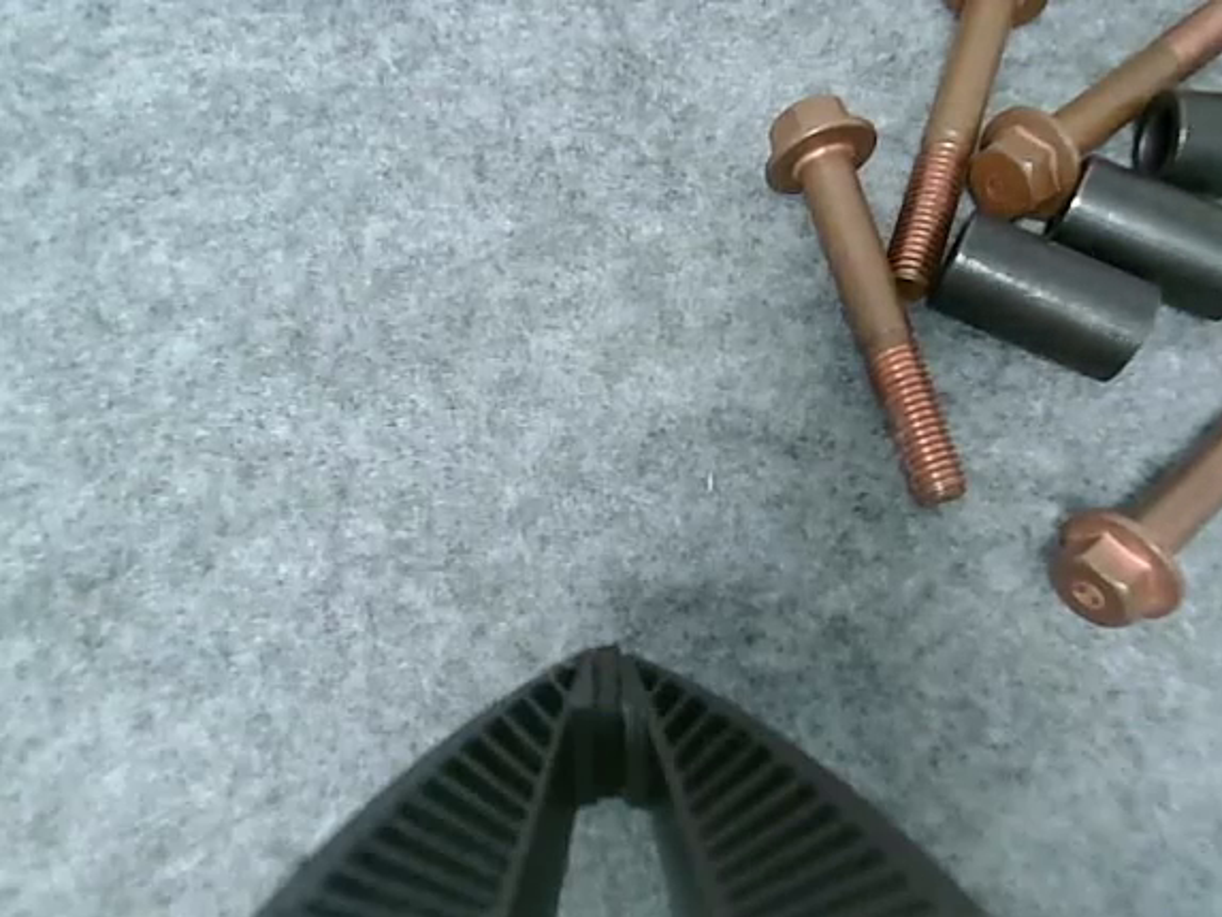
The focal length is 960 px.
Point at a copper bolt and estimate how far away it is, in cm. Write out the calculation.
Position in the image: (822, 143)
Edges: (807, 99), (902, 468)
Size in pixels = √((902 − 807)² + (468 − 99)²) = 381 px
Actual size ≈ 6.9 cm
Depth = focal length × actual size ÷ size in pixels = 960 × 6.9 ÷ 381 = 17.4 cm
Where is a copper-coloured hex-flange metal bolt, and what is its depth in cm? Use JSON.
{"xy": [1026, 169], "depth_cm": 16.9}
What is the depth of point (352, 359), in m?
0.17
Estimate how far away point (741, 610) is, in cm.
16.1
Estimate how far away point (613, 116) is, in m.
0.19
